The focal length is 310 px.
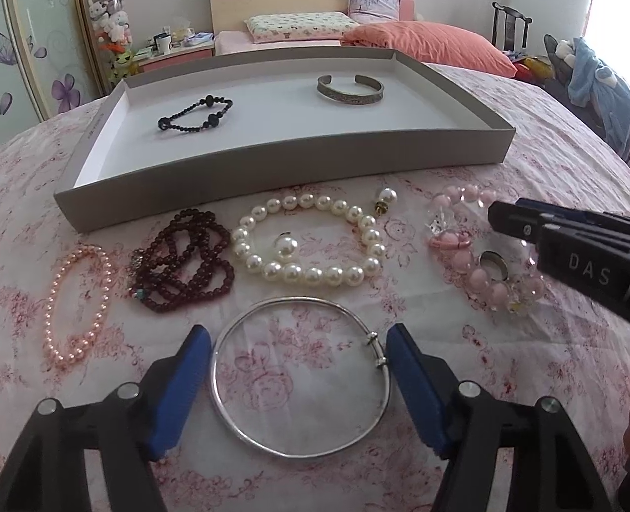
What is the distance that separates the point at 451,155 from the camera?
0.192m

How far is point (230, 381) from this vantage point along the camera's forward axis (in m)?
0.110

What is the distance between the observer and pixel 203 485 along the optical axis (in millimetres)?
83

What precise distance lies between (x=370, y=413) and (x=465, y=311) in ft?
0.222

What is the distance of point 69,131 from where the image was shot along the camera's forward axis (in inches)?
9.58

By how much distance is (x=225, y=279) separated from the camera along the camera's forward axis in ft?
0.451

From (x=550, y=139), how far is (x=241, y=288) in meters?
0.385

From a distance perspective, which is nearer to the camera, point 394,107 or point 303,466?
point 303,466

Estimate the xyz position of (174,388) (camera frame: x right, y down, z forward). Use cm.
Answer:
(-3.9, 3.7, 7.3)

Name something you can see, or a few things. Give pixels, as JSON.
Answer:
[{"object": "black bead bracelet", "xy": [195, 112]}, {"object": "thin silver bangle", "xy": [301, 377]}, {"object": "white pearl bracelet", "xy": [309, 240]}, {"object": "pink pearl strand", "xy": [78, 297]}, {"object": "silver cuff", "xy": [351, 89]}, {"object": "pink bead bracelet", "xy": [480, 248]}]

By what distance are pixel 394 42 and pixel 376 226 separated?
111.1cm

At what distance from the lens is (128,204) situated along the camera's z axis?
0.486 feet

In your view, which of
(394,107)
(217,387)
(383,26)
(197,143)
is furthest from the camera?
(383,26)

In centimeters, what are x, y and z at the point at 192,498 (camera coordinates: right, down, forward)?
(-4.4, 9.0, 7.9)

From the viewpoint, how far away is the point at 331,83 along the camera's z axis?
0.284m

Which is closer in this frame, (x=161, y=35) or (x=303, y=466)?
(x=303, y=466)

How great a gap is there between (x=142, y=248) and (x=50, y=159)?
20.5cm

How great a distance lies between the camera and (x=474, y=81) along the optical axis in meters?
0.366
